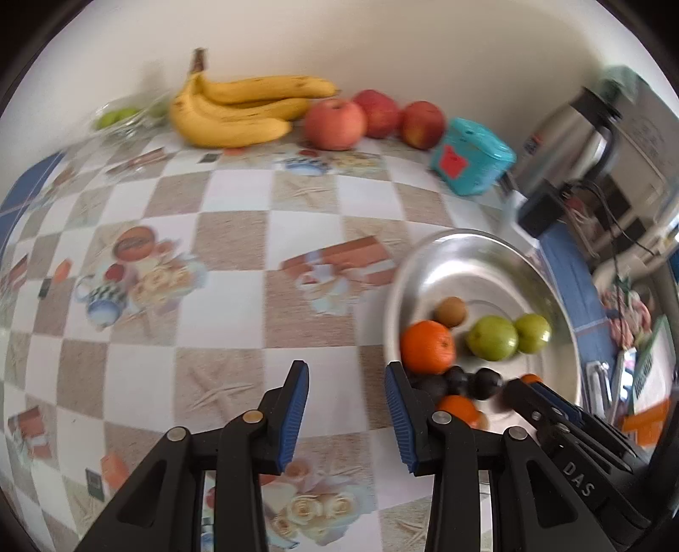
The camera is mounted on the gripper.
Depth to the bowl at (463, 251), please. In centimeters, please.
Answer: 22.6cm.
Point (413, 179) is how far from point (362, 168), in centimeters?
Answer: 6.7cm.
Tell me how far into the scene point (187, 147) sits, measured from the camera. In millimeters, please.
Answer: 243mm.
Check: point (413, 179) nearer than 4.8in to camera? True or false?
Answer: False.
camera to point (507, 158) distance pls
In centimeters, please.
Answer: 24.5cm.
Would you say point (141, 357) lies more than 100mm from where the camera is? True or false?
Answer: True.
